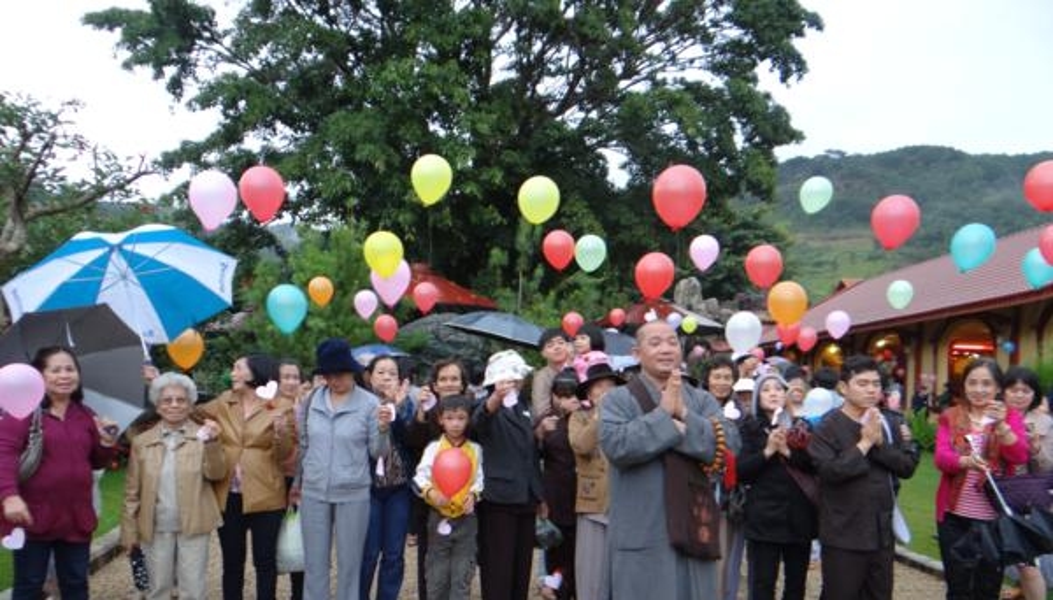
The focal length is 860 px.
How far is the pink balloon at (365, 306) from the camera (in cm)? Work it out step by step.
Edges: (366, 289), (366, 320)
Actual size ≈ 37.2 cm
Apparent size = 320 − 289 = 31 px
Depth = focal length × actual size ÷ apparent size = 860 × 37.2 ÷ 31 = 1032.0 cm
